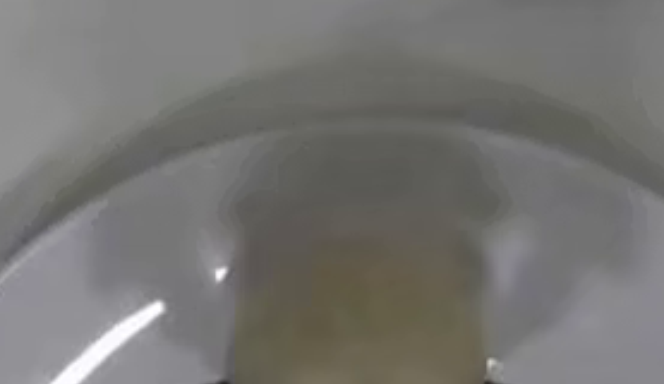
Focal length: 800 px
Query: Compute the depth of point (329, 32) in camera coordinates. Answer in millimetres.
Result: Approx. 251 mm
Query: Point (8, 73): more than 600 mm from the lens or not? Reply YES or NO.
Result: NO
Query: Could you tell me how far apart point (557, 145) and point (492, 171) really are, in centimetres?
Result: Approx. 3.6 cm
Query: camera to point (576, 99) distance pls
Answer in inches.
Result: Approx. 10.0 in
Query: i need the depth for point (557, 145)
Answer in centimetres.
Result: Approx. 25.2 cm
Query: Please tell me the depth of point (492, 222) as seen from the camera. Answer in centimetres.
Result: Approx. 23.4 cm
